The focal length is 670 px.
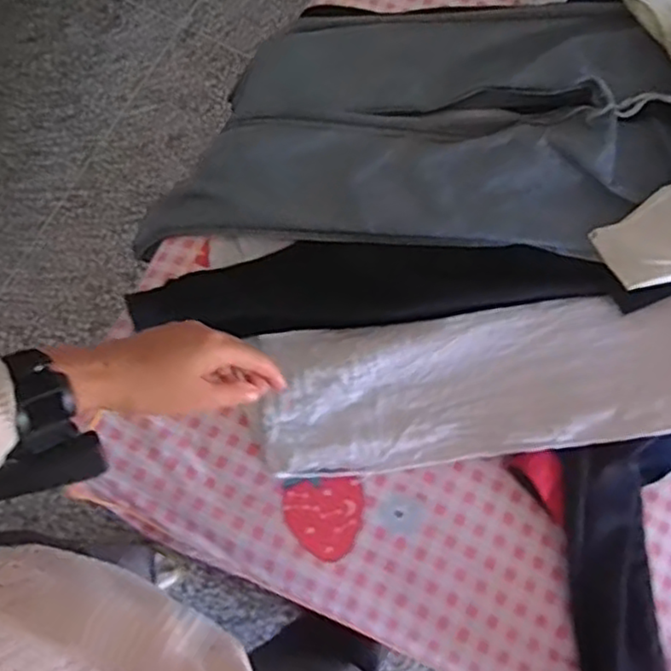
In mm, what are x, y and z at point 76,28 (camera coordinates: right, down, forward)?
(-627, -745, 1621)

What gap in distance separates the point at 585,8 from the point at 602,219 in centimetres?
34.7

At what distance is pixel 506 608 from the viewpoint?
33.34 inches

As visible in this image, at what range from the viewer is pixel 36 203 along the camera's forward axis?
60.59 inches

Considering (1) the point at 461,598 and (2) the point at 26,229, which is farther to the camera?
(2) the point at 26,229

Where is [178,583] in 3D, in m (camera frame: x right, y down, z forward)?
(-0.297, 0.470, 1.337)

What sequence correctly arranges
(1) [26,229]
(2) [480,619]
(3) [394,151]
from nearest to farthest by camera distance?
(2) [480,619] → (3) [394,151] → (1) [26,229]

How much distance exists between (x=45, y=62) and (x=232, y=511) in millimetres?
1264

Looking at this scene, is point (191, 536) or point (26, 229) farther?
point (26, 229)

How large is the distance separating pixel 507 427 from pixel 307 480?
0.880 ft

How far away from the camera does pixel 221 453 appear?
90.4 cm

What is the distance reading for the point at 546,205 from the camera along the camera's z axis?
2.949 feet

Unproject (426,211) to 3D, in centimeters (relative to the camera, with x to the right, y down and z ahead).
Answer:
(12.5, -16.9, 90.5)

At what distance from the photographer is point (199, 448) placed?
0.91 m

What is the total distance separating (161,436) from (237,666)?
471mm

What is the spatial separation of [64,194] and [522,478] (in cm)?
119.5

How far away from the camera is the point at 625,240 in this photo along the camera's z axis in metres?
0.86

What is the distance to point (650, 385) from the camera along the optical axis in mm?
850

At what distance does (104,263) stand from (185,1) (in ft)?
2.25

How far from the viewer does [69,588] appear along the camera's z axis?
462 mm

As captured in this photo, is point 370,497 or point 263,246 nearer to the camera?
point 370,497

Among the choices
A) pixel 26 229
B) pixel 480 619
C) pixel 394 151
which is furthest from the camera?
pixel 26 229

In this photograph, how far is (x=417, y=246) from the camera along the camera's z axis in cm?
89.9
